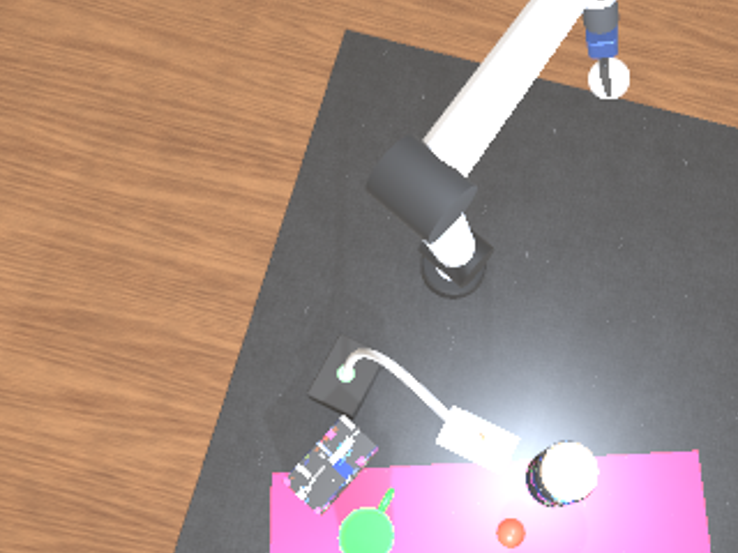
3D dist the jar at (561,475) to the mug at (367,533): 1.0 ft
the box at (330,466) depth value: 4.2 ft
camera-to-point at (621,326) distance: 4.6 ft
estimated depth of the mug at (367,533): 4.4 ft
